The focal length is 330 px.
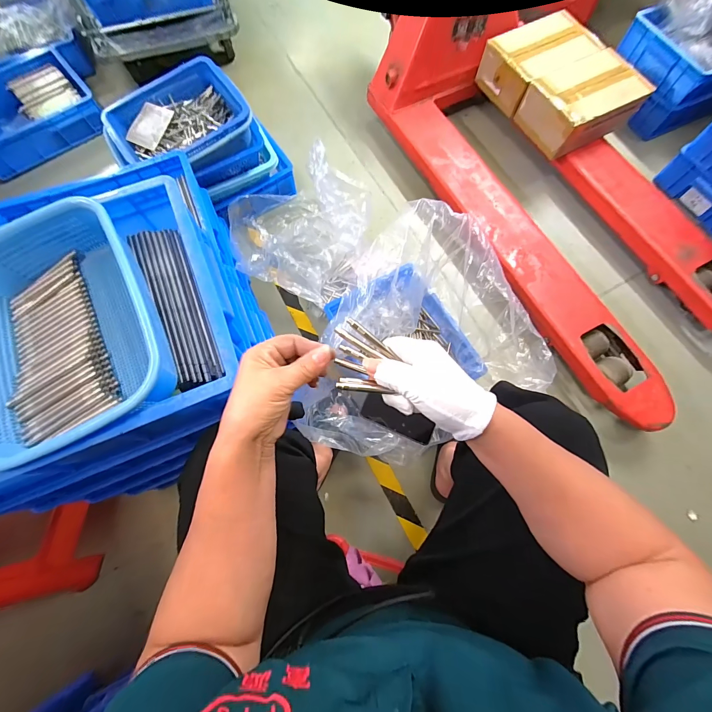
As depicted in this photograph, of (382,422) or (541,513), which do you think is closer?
(541,513)

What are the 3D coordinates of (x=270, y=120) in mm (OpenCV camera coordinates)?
(-300, -828, 1144)

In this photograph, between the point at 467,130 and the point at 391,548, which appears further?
the point at 467,130

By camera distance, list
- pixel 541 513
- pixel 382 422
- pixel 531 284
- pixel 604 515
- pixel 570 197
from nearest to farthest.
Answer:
pixel 604 515 < pixel 541 513 < pixel 382 422 < pixel 531 284 < pixel 570 197

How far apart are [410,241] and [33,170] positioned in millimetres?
1329

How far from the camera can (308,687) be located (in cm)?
20.8

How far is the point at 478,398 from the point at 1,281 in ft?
1.928

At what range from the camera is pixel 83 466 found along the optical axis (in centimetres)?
41.6

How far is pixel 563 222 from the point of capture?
1.044 meters

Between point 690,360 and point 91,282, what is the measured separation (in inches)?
52.94

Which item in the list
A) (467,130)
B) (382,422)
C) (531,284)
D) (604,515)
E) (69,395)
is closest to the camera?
(604,515)

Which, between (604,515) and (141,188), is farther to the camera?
(141,188)

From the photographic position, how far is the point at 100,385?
0.378 meters

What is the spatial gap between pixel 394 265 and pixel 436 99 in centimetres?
79.7

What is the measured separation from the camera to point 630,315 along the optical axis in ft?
3.183

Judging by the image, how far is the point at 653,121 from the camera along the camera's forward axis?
1029 mm

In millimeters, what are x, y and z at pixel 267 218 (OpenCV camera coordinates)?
(-272, -424, 1005)

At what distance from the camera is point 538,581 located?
36.8cm

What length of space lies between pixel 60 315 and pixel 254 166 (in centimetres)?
66.5

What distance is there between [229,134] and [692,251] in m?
1.200

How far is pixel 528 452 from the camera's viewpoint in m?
0.295

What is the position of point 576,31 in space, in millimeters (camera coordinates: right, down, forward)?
(630, -928, 929)

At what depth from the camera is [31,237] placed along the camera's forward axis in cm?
40.5
